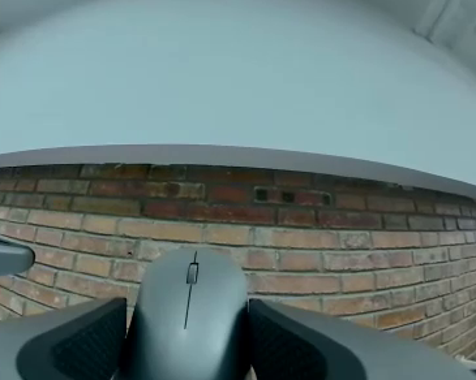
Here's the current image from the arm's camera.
Question: What's the depth to the spot at pixel (347, 73)?
Answer: The spot at pixel (347, 73) sits about 615 millimetres away.

Question: Does the gap between the lens and the dark grey computer mouse located at (186, 329) exceed 200 millimetres? Answer yes or no.
Answer: No.

Question: Depth-wise, which is further back, the spot at pixel (52, 95) or the spot at pixel (234, 346)?
Answer: Farther: the spot at pixel (52, 95)

